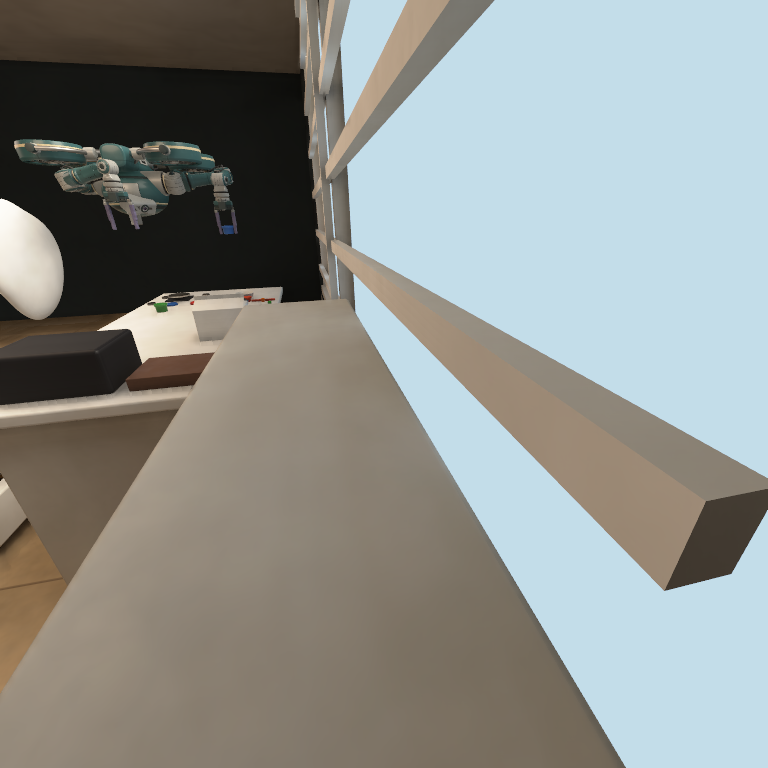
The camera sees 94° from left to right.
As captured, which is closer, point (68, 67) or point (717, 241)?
point (717, 241)

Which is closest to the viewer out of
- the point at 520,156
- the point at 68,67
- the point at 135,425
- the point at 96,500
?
the point at 520,156

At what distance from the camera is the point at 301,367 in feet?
1.59

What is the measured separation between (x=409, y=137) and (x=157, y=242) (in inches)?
211.12

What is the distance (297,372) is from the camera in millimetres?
470

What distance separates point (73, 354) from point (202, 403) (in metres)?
0.70

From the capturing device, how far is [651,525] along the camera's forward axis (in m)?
0.11

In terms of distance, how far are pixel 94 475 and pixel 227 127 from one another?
4908 millimetres

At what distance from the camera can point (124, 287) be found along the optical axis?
4.83 metres

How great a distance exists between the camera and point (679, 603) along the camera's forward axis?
0.597ft

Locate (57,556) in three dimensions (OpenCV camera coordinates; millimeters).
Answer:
(-956, 505, 1052)

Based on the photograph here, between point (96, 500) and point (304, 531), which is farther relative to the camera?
point (96, 500)

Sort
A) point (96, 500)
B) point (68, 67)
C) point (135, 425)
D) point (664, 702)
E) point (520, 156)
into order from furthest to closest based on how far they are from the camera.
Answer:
point (68, 67) → point (96, 500) → point (135, 425) → point (520, 156) → point (664, 702)

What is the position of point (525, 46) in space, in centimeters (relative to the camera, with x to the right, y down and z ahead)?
(9.9, -23.5, 25.1)

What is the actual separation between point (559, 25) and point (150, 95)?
5.68 meters

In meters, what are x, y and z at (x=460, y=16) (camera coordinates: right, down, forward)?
(0.046, -0.221, 0.216)

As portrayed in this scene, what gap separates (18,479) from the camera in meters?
0.94

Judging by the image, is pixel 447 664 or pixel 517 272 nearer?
pixel 447 664

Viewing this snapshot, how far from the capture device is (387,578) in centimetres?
20.0

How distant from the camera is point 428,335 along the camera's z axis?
0.983 feet

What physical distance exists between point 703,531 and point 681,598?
123 mm

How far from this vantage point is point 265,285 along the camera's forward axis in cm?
519.3

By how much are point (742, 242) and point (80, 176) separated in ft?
7.01
